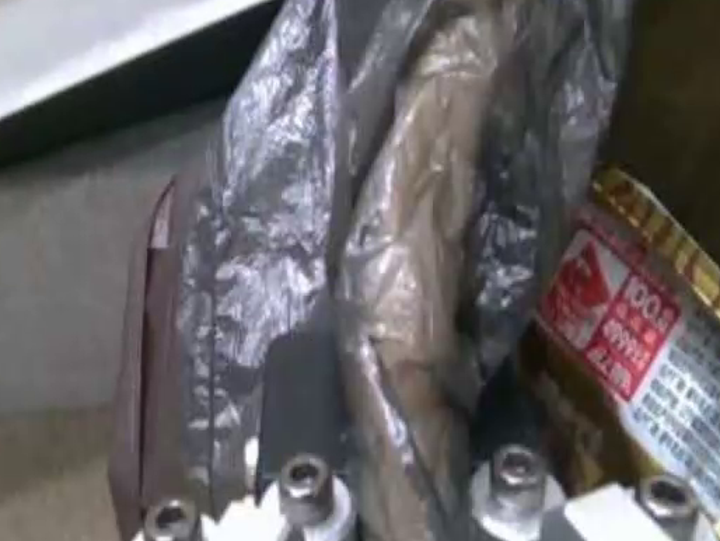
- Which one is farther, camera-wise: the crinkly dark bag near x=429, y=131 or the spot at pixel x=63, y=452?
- The spot at pixel x=63, y=452
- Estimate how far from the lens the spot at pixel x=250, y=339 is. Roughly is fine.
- 0.14 m
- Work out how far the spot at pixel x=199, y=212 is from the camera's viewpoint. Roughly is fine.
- 0.15 m
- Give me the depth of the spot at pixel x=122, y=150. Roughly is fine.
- 0.40 m
